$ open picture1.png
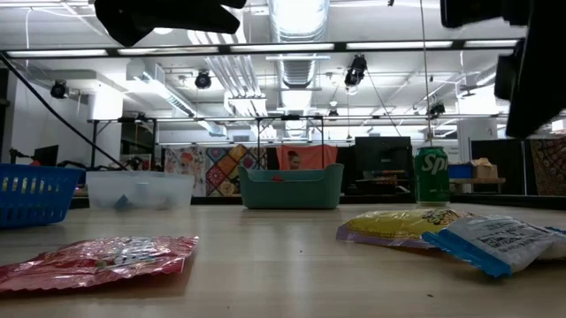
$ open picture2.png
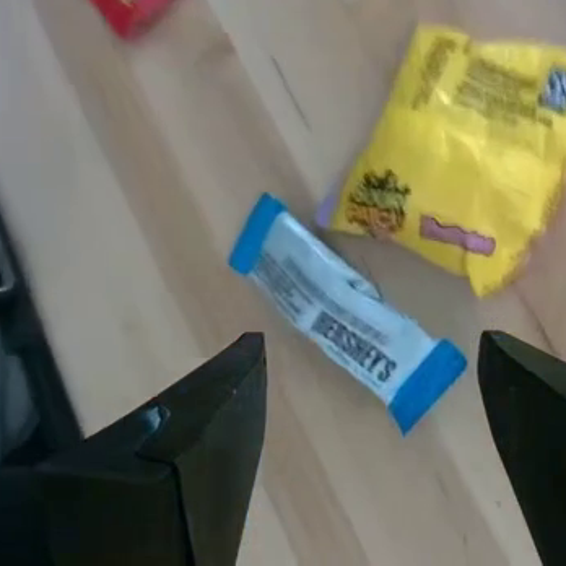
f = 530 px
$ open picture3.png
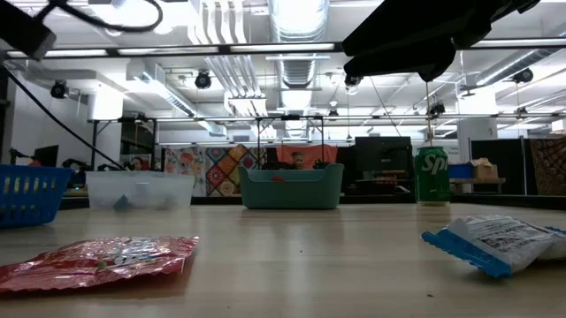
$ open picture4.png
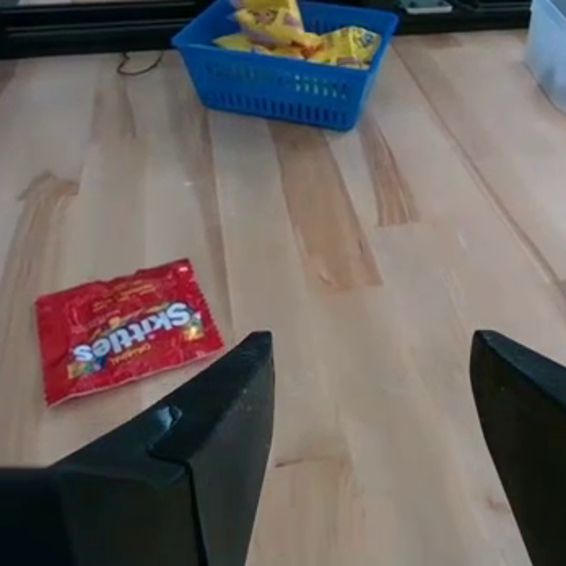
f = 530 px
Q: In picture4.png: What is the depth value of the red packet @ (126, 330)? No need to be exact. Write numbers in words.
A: ten inches
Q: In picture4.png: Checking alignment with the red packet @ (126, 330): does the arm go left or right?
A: left
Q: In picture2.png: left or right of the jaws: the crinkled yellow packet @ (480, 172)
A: right
